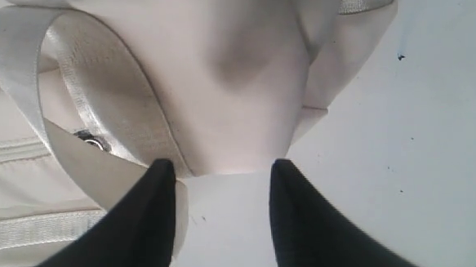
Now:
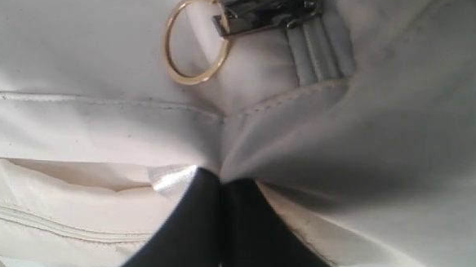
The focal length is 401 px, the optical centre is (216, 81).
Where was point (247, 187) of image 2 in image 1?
on the gripper
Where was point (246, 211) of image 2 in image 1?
on the gripper
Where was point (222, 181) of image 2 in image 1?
on the gripper
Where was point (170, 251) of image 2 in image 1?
on the gripper
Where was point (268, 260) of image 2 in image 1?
on the gripper
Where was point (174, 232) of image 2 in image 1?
on the gripper
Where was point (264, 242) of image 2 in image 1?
on the gripper
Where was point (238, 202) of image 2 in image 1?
on the gripper
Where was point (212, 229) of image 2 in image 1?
on the gripper
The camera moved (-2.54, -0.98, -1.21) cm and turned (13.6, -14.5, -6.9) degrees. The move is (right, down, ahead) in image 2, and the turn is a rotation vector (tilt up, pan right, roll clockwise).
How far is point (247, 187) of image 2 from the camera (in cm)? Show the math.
Same point in image 1: it moves with the camera, so can't triangulate
Estimated depth ~ 9.8 cm
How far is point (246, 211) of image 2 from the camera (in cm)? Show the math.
Same point in image 1: it moves with the camera, so can't triangulate
Estimated depth ~ 8.7 cm
